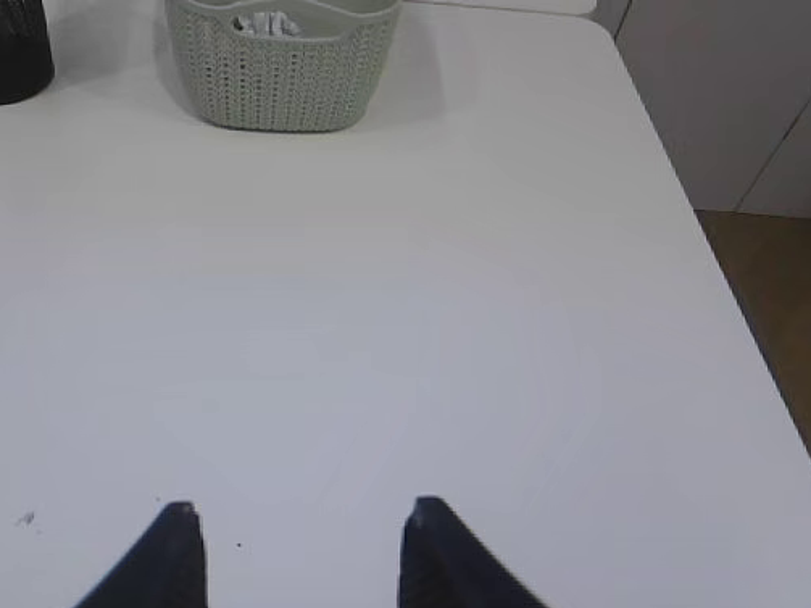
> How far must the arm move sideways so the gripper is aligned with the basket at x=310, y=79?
The sideways correction needed to align the end effector with the basket at x=310, y=79 is 15 millimetres to the right.
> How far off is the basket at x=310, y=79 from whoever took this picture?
The basket at x=310, y=79 is at a depth of 508 millimetres.
